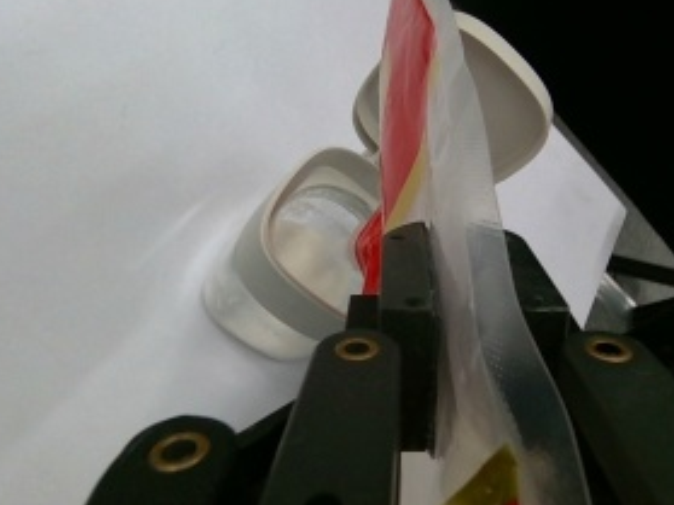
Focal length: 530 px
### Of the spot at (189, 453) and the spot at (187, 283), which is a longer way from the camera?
Looks like the spot at (187, 283).

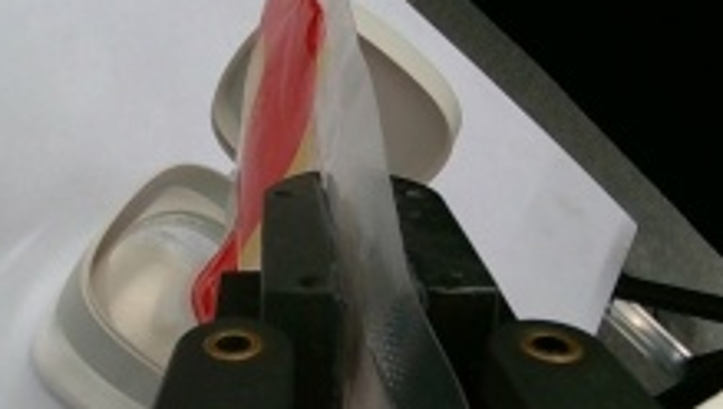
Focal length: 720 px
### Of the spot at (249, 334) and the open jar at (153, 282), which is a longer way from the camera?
Looks like the open jar at (153, 282).

